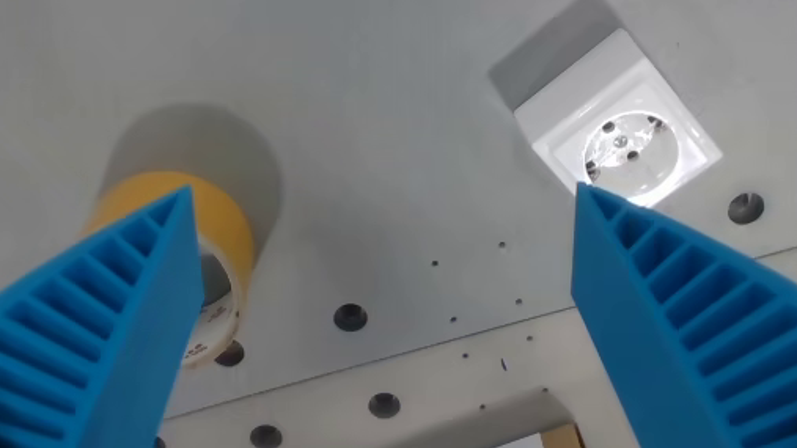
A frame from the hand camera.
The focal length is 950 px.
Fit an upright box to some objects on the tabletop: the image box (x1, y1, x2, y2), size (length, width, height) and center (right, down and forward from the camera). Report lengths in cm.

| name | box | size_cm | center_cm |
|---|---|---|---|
| white power socket | [514, 30, 722, 206] | [6.3, 6.1, 5.1] | [9.8, -4.4, 43.9] |

